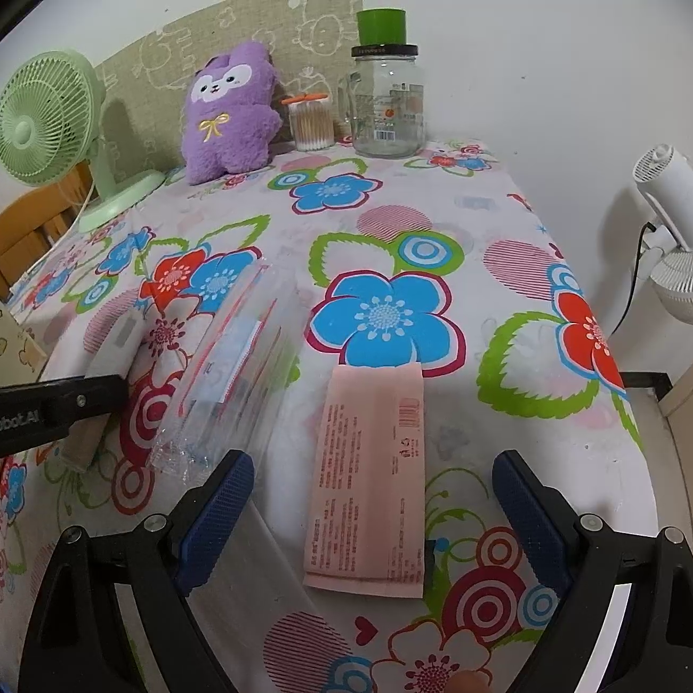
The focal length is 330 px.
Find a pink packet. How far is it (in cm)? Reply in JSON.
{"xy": [369, 480], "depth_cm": 10.7}
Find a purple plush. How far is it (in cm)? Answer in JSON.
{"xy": [230, 111], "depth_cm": 28.0}
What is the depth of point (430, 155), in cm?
32.6
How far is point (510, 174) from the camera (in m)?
0.438
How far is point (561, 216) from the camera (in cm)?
48.4
